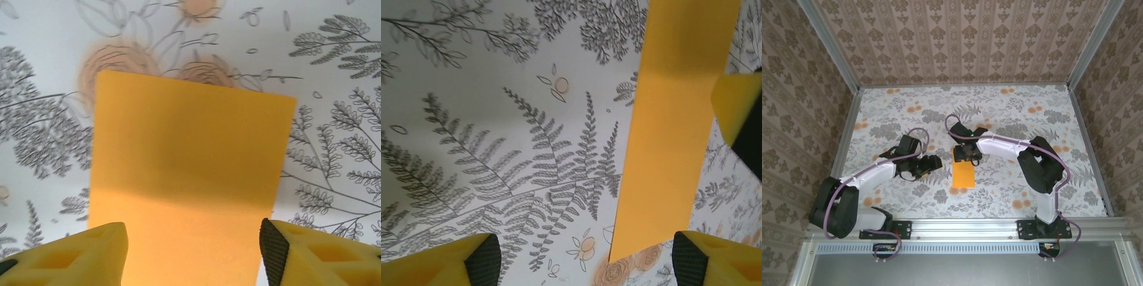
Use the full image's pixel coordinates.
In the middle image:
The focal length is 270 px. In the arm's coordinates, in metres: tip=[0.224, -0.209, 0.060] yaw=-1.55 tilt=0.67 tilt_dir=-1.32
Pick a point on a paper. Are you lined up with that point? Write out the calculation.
Paper: at (675, 116)
Going straight down, the gripper lands at: (523, 193)
Gap right in the picture ≈ 0.115 m
Gap up in the picture ≈ 0.022 m
Picture right, in the arm's axes = (cos(yaw), sin(yaw)) = (cos(-1.55), sin(-1.55)) = (0.021, -1.000)
Picture up, in the arm's axes = (-sin(yaw), cos(yaw)) = (1.000, 0.021)
Move = gap right × picture right + gap up × picture up = 0.115 × (0.021, -1.000) + 0.022 × (1.000, 0.021) = (0.024, -0.115) m
New position = tip + move = (0.224, -0.209) + (0.024, -0.115) = (0.248, -0.324) m
Length of the move = √(0.024² + (-0.115)²) = 0.117 m
Lined up (within 0.02 m)? 0.117 ≥ 0.02, so no
